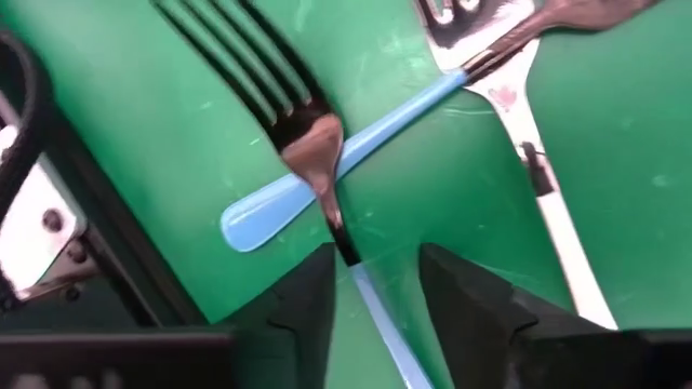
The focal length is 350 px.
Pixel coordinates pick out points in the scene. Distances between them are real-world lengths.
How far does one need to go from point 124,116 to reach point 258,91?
0.06 metres

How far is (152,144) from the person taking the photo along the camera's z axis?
129mm

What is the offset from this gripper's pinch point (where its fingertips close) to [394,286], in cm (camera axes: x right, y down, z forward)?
(0.4, 0.9, 0.0)

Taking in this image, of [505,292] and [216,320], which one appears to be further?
[216,320]

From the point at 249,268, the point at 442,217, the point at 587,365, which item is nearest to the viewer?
the point at 587,365

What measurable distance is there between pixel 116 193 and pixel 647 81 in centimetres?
17.2

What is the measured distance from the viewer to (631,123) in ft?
0.26

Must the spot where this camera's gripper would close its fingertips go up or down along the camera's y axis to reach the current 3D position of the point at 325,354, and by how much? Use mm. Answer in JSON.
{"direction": "down", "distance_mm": 19}

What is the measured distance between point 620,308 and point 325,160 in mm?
88

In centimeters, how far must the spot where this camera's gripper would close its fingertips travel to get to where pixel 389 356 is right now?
3.4

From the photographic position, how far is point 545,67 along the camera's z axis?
8.3cm

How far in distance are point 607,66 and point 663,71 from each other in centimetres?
1.1

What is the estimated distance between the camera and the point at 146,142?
0.425 ft

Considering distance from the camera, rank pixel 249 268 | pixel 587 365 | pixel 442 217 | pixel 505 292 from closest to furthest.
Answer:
pixel 587 365 < pixel 505 292 < pixel 442 217 < pixel 249 268

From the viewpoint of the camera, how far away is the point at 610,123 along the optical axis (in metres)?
0.08

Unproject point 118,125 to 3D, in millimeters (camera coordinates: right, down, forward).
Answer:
(-88, -28, 132)

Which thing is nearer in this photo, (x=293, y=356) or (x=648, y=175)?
(x=293, y=356)

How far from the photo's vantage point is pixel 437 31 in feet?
0.29

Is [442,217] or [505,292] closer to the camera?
[505,292]

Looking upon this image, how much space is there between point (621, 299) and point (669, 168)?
35 millimetres

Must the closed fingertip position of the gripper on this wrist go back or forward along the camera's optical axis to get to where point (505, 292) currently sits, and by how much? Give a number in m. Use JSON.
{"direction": "back", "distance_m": 0.038}

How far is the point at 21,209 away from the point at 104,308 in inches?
1.95

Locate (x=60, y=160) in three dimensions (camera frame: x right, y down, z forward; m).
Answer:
(-0.109, -0.014, 0.131)

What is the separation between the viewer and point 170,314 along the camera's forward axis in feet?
0.42

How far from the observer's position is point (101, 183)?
5.37 inches

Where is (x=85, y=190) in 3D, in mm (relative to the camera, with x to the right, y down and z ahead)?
(-100, -3, 132)

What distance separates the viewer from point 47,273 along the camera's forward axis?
0.13m
